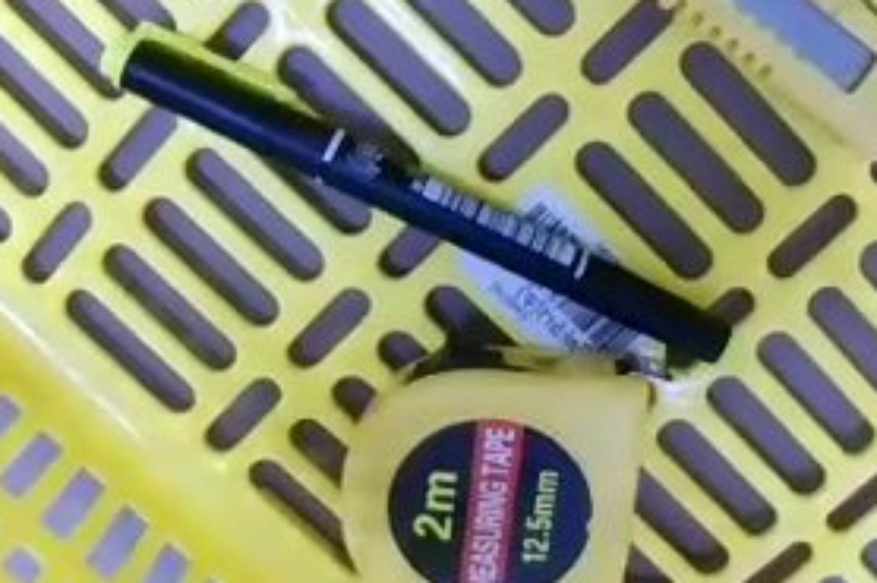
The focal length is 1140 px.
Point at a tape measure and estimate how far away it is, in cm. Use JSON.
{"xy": [493, 467], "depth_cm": 21.5}
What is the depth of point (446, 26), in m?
0.212
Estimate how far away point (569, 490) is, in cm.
21.6
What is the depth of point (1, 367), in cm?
22.8
